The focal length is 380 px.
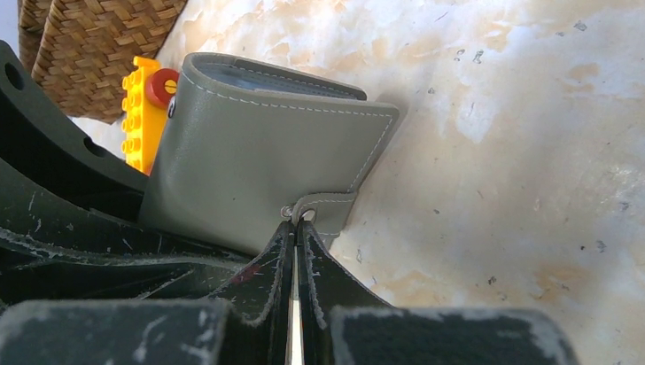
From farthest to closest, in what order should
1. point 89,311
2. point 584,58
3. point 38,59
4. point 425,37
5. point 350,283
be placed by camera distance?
point 38,59 > point 425,37 > point 584,58 > point 350,283 > point 89,311

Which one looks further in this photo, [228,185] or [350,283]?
[228,185]

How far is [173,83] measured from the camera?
26.5cm

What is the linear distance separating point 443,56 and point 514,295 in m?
0.08

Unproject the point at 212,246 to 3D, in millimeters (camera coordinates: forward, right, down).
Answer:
(144, -42, 24)

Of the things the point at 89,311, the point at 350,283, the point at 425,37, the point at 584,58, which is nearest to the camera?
the point at 89,311

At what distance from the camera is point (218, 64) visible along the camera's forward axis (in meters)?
0.12

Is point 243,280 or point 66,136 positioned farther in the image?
point 66,136

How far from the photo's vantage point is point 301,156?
0.13 m

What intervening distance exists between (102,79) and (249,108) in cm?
26.9

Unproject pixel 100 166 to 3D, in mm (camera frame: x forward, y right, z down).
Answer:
(126, -75, -5)

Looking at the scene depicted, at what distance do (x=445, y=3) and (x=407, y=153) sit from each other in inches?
2.17

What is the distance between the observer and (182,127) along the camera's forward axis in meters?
0.11

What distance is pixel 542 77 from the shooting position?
115 millimetres

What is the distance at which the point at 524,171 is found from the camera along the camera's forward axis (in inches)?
4.66

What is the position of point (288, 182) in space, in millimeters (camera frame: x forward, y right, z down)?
(137, -12, 0)

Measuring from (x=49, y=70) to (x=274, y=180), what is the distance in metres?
0.27

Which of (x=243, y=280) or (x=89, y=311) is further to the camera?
(x=243, y=280)

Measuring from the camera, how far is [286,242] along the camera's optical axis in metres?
0.12

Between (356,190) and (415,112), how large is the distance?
0.127 feet

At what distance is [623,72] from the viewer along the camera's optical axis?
102 mm

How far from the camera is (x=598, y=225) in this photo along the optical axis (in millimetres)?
105

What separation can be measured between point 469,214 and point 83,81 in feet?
1.06
